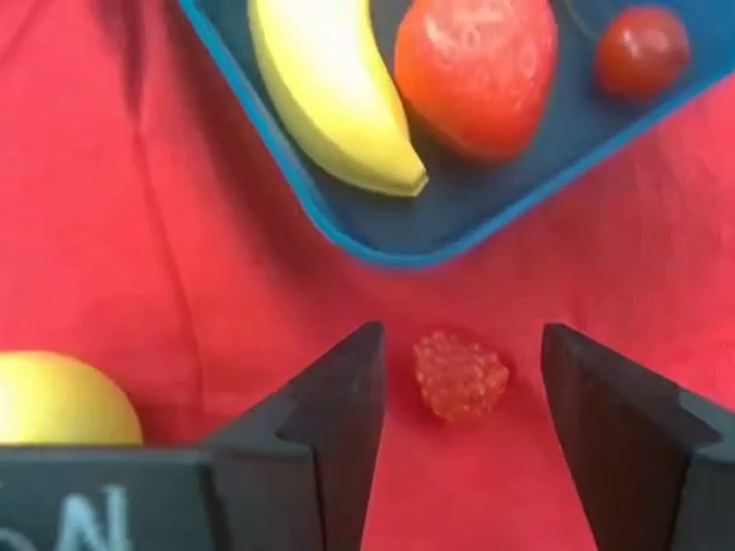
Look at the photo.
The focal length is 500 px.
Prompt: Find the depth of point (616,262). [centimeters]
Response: 14.6 cm

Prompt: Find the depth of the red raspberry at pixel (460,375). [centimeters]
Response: 13.9 cm

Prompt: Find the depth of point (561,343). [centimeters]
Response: 9.2 cm

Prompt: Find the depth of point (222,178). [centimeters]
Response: 15.1 cm

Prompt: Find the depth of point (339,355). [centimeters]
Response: 8.9 cm

